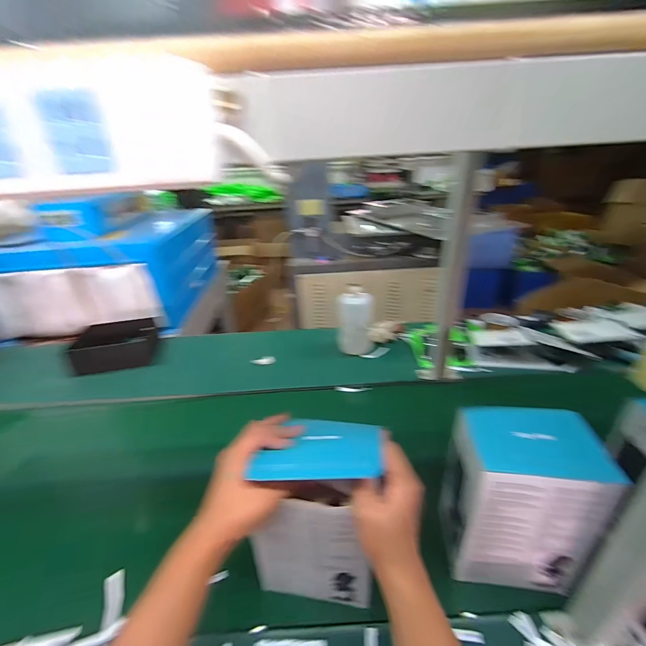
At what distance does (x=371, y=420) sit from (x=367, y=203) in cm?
183.4

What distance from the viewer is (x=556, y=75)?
0.568ft

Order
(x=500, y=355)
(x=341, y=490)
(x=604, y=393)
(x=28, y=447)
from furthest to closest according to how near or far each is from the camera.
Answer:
(x=28, y=447) > (x=500, y=355) > (x=604, y=393) > (x=341, y=490)

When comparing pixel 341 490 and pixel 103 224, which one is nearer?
pixel 341 490

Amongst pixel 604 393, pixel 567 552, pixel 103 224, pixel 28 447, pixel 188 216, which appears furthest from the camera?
pixel 188 216

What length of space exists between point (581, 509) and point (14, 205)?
222.9 cm

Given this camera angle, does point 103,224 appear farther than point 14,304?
Yes

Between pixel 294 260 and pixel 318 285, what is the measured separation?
213 millimetres

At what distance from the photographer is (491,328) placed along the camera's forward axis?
3.682 feet

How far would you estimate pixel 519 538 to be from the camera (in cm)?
43.8

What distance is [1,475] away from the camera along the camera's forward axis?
144.4 cm

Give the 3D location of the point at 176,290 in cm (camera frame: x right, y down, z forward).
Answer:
(-69.6, -15.4, 158.5)

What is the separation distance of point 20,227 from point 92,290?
48.1cm

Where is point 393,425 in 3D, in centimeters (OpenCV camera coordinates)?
(25.9, 37.4, 122.3)

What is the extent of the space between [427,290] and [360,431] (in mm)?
1554

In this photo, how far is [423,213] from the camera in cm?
221.8

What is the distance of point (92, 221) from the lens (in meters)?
1.667

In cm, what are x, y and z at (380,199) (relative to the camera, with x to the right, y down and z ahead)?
(43.2, -93.0, 252.9)

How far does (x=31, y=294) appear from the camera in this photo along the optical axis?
144.5 cm

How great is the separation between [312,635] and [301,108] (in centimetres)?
58.2

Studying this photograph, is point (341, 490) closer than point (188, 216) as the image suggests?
Yes

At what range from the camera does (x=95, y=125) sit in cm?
15.0

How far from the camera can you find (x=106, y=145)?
0.154 meters
